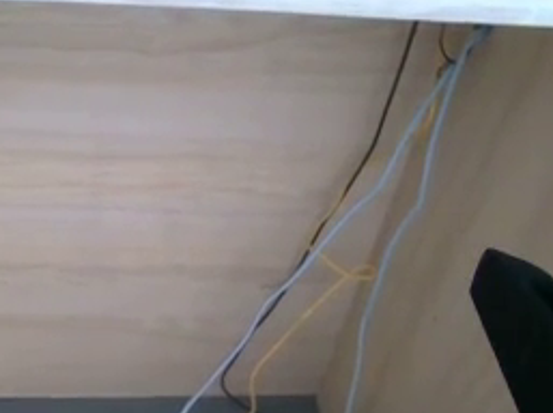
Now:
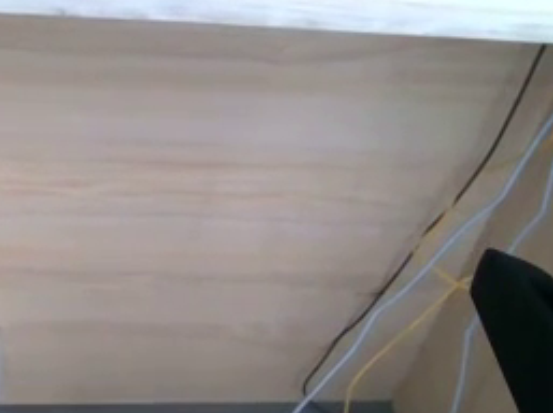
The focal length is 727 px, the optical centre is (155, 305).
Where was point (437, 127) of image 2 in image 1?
[320, 118]
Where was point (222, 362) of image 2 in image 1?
[138, 355]
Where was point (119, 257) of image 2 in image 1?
[19, 249]
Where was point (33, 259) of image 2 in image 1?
out of view
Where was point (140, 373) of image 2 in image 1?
[57, 366]
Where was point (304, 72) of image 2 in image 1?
[177, 63]
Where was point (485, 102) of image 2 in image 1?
[364, 92]
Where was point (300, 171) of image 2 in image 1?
[188, 162]
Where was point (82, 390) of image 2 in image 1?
[2, 383]
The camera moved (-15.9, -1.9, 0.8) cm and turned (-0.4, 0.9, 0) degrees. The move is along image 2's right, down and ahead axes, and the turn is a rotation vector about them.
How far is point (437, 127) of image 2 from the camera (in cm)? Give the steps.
In image 1: (320, 118)
Lens distortion: small
With the camera's turn undone = (320, 118) rotated by (0.4, -0.9, 0) degrees = (308, 113)
Shift in x = 308 - 437 = -129 px
Pixels from centre = 308 - 155 = 153 px
Depth = (focal length * move right - pixels from centre * move ahead) / shift = (727 * (-15.9) - 153 * 0.8) / (-129) = (-11559.3 - 122.4) / (-129) = -11681.7 / (-129) = 90.6 cm
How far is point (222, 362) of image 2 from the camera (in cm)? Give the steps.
In image 1: (138, 355)
Lens distortion: small
With the camera's turn undone = (138, 355) rotated by (0.4, -0.9, 0) degrees = (127, 350)
Shift in x = 127 - 222 = -95 px
Pixels from centre = 127 - 155 = -28 px
Depth = (focal length * move right - pixels from centre * move ahead) / shift = (727 * (-15.9) - (-28) * 0.8) / (-95) = (-11559.3 - (-22.4)) / (-95) = -11536.9 / (-95) = 121.4 cm
